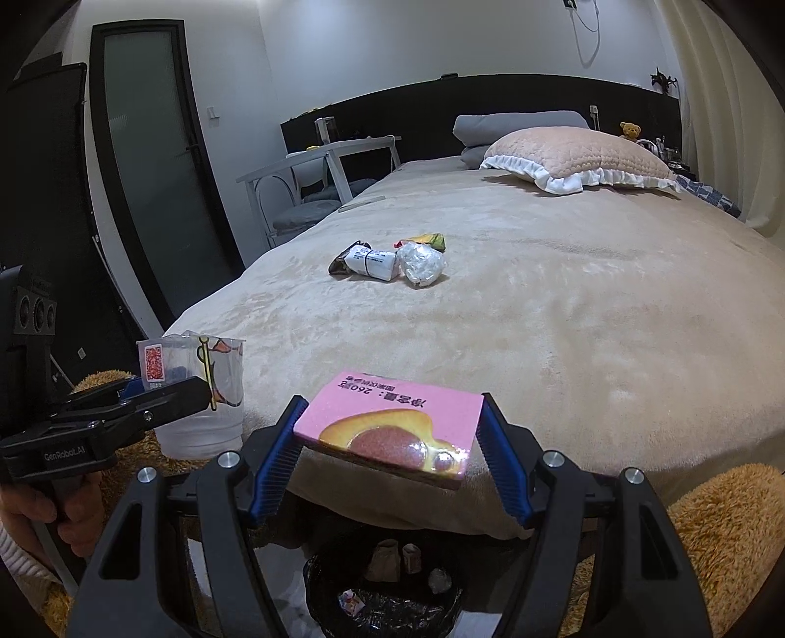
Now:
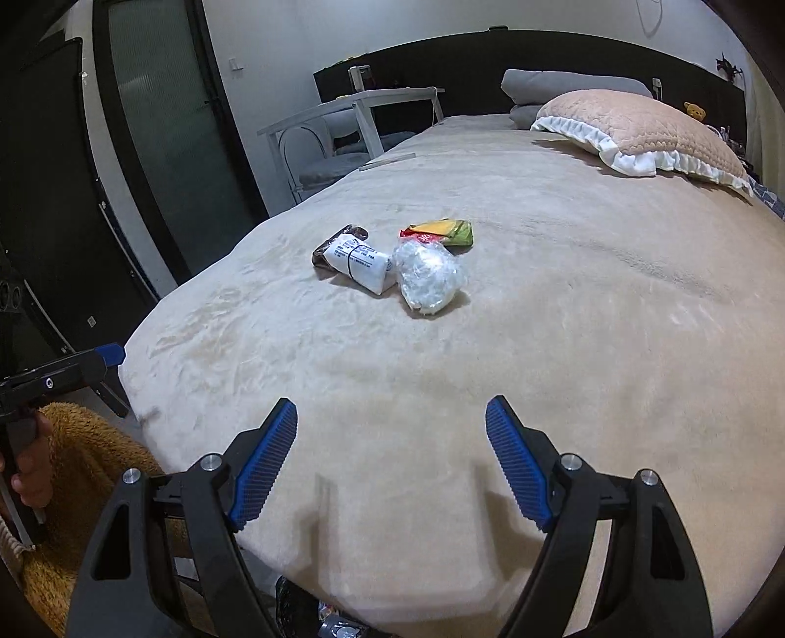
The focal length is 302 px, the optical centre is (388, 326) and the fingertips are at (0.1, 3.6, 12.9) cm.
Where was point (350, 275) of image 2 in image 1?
[366, 271]
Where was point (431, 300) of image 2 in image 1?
[426, 275]
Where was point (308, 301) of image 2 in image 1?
[335, 291]
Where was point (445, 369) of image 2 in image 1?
[442, 309]
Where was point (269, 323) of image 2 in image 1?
[309, 305]
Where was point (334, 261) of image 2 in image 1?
[353, 263]
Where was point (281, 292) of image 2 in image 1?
[310, 289]
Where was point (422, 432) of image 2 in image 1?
[437, 338]
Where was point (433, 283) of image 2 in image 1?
[427, 264]
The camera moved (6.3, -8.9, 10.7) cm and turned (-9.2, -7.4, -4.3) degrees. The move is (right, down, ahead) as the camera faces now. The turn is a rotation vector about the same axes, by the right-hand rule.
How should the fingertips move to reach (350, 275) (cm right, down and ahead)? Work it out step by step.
Same point in image 1: (366, 271)
Lens distortion: small
Without the rotation = (366, 271) rotated by (9.2, 7.4, 4.3) degrees = (411, 219)
Parallax in x = 411 - 350 = 61 px
Pixels from centre = 411 - 388 = 23 px
Depth = (focal length * move right - pixels from centre * move ahead) / parallax = (302 * 6.3 - 23 * 10.7) / 61 = (1902.6 - 246.1) / 61 = 1656.5 / 61 = 27.2 cm
Right of the camera = (x - centre x) * depth / focal length = (350 - 388) * 27.2 / 302 = -3.4 cm
Down from the camera = (y - centre y) * depth / focal length = (275 - 326) * 27.2 / 302 = -4.6 cm
Offset = (right, down, depth) - fingertips = (-3.4, -4.6, 27.2) - (0.1, 3.6, 12.9) = (-3.5, -8.2, 14.3) cm
Would the fingertips close on that exact spot? no
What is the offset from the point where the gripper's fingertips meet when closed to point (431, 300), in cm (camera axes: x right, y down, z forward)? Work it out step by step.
Same point in image 1: (426, 275)
Lens distortion: small
Without the rotation = (426, 275) rotated by (9.2, 7.4, 4.3) degrees = (475, 226)
Parallax in y = 226 - 300 = -74 px
Pixels from centre = 226 - 326 = -100 px
Depth = (focal length * move down - pixels from centre * move ahead) / parallax = (302 * (-8.9) - (-100) * 10.7) / (-74) = (-2687.8 - (-1070)) / (-74) = -1617.8 / (-74) = 21.9 cm
Right of the camera = (x - centre x) * depth / focal length = (431 - 388) * 21.9 / 302 = 3.1 cm
Down from the camera = (y - centre y) * depth / focal length = (300 - 326) * 21.9 / 302 = -1.9 cm
Offset = (right, down, depth) - fingertips = (3.1, -1.9, 21.9) - (0.1, 3.6, 12.9) = (3.0, -5.5, 9.0) cm
Would the fingertips close on that exact spot? no
